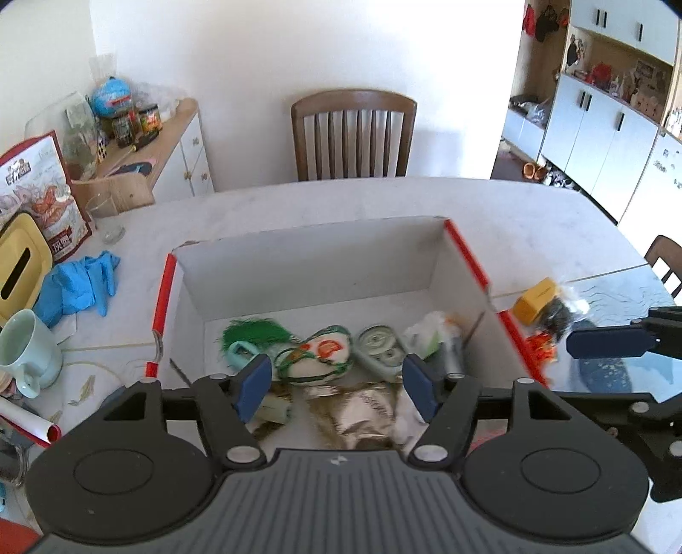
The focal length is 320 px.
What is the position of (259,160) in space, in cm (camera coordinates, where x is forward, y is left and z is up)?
(116.6, 30.9, 47.9)

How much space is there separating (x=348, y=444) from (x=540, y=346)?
25.2 cm

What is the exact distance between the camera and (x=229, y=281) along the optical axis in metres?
0.32

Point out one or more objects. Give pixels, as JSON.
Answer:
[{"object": "pale green mug", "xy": [28, 354]}]

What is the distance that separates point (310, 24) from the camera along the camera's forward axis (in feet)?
2.67

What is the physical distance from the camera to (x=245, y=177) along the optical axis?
120.1 cm

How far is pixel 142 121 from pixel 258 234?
2.592ft

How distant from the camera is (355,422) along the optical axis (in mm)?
243

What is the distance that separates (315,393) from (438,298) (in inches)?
7.11

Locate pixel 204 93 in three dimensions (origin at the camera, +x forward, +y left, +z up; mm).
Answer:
(915, 474, 671)

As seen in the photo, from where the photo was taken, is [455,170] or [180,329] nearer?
[180,329]

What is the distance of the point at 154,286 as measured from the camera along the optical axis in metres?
0.39

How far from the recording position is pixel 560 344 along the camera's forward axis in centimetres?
33.2

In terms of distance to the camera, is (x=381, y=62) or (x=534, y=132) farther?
(x=534, y=132)

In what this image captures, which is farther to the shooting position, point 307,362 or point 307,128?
point 307,128

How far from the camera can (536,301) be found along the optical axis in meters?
0.34

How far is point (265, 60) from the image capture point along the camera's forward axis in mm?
883

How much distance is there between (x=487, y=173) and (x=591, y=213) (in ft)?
3.20
